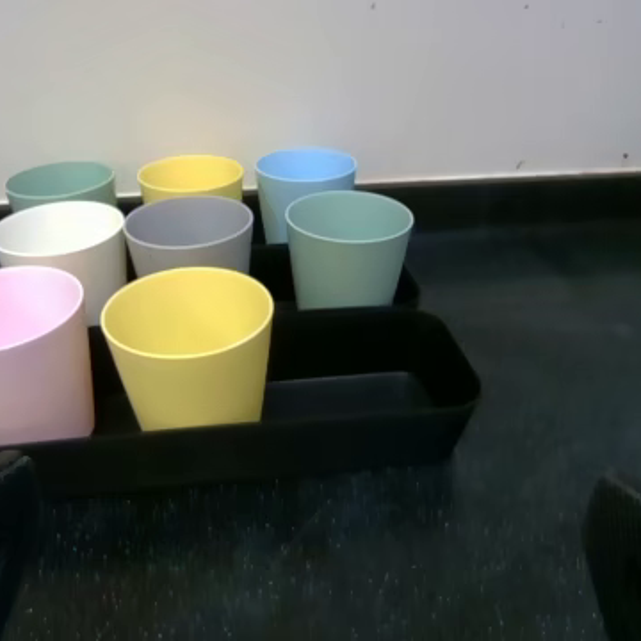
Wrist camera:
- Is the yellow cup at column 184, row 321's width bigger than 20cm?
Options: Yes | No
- No
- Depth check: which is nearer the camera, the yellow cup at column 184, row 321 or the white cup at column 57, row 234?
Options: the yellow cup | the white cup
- the yellow cup
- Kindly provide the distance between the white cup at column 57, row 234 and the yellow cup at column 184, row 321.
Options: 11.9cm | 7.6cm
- 11.9cm
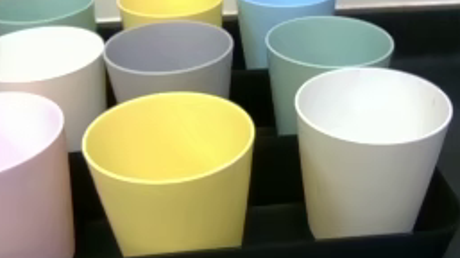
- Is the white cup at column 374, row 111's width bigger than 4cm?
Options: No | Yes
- Yes
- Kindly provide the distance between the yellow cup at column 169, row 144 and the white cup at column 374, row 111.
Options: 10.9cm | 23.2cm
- 10.9cm
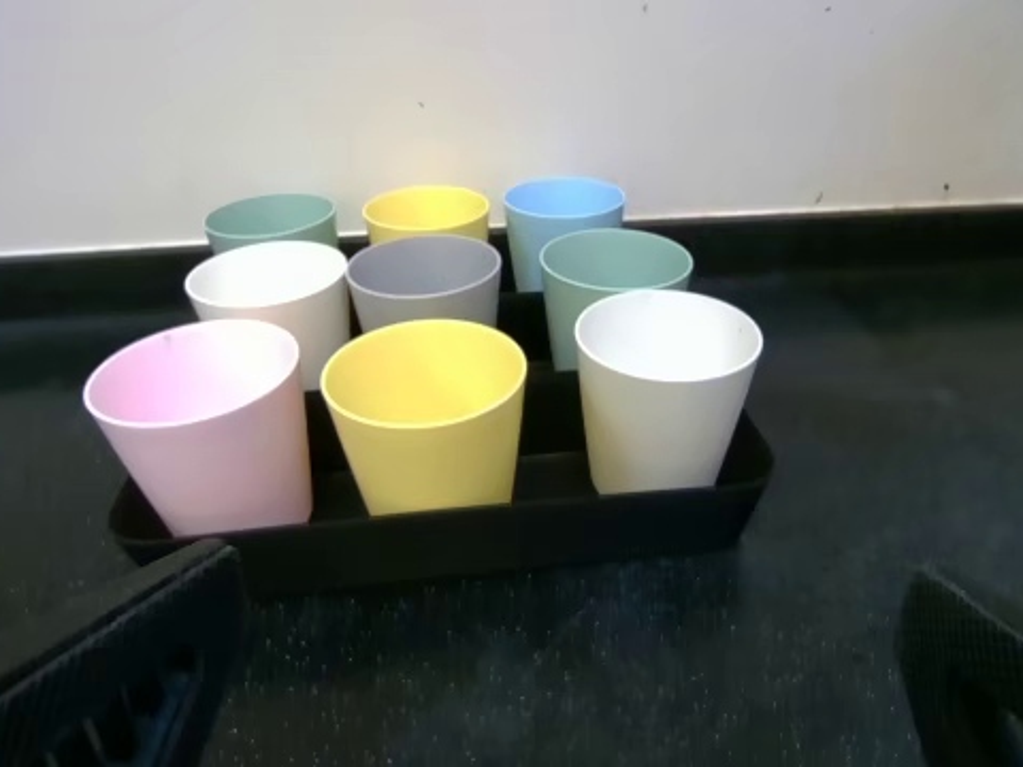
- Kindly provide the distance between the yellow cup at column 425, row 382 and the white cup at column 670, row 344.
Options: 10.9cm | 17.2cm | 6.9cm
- 10.9cm
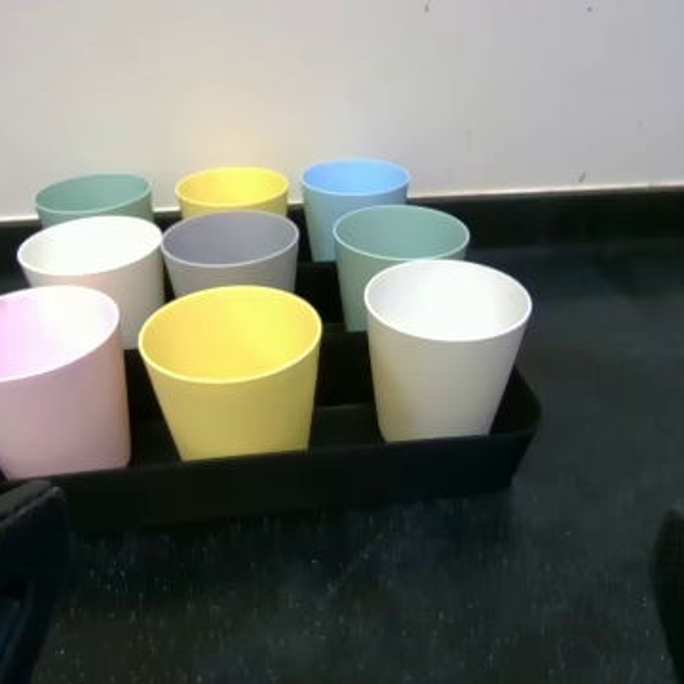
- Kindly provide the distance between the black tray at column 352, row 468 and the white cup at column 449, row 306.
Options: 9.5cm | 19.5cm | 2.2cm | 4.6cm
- 9.5cm
